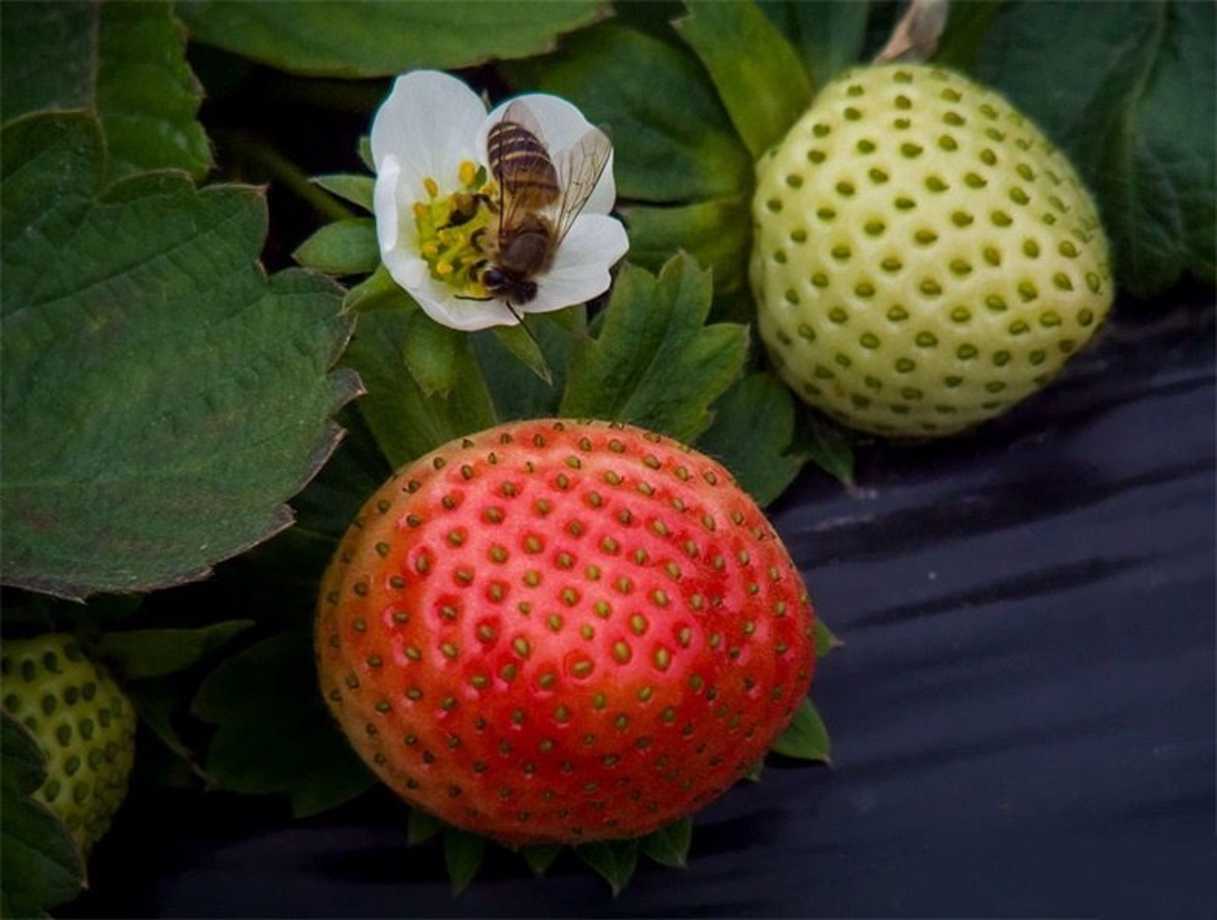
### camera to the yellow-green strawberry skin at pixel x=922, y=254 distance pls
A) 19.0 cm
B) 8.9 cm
A) 19.0 cm

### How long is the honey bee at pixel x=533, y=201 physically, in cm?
1.3 cm

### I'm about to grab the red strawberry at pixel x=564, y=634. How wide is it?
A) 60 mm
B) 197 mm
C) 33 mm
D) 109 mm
C) 33 mm

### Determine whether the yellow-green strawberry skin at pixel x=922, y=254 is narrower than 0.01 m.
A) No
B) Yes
A) No

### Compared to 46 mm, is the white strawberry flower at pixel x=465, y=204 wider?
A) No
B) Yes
A) No

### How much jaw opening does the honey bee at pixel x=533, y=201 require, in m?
0.006 m

